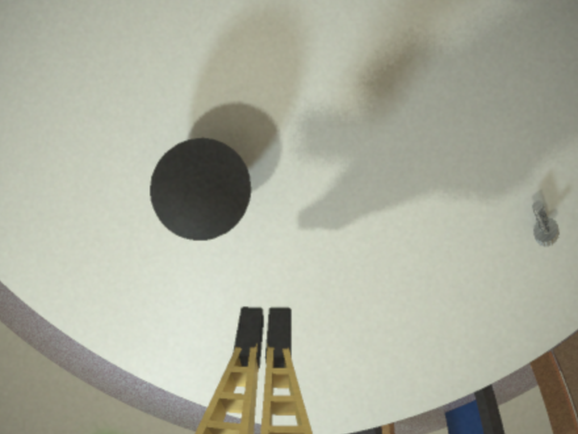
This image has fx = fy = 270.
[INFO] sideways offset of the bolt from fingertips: 7 inches right
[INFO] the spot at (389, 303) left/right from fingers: 3 inches right
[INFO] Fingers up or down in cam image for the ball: Up
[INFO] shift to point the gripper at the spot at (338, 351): 2 inches right; 4 inches down
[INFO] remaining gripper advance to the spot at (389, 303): 2 inches
